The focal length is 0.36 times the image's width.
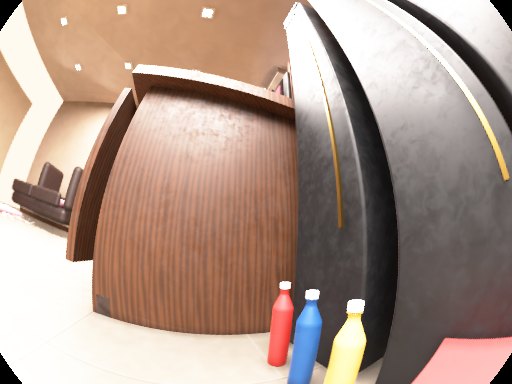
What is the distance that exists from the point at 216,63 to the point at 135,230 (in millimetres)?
2998

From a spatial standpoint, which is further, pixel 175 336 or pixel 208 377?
pixel 175 336

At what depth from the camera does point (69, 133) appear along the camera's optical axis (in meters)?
2.496

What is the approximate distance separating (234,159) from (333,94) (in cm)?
45.8

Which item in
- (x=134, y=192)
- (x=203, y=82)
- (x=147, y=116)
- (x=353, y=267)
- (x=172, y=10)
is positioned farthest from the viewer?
(x=172, y=10)

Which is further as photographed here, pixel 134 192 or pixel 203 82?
pixel 203 82

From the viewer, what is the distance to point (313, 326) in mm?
281

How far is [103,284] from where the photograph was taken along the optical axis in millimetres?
424

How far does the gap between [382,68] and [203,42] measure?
286.1 cm

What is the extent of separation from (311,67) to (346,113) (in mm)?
415

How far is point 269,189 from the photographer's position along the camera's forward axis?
75.1 centimetres

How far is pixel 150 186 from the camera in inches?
23.14

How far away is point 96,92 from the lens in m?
2.632

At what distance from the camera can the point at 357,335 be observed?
0.186m

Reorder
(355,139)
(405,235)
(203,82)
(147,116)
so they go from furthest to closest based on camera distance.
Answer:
(203,82), (147,116), (355,139), (405,235)

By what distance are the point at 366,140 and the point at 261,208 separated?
0.455m

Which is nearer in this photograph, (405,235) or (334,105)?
(405,235)

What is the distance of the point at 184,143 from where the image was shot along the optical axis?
26.69 inches

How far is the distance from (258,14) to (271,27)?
0.276 m

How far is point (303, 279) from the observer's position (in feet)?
1.708

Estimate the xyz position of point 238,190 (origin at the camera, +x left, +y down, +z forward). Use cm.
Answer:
(6.8, -0.6, 70.3)

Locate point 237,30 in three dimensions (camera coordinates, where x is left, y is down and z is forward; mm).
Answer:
(264, -2309, 1874)

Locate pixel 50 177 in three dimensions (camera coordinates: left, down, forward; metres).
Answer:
(3.407, -0.240, 1.608)
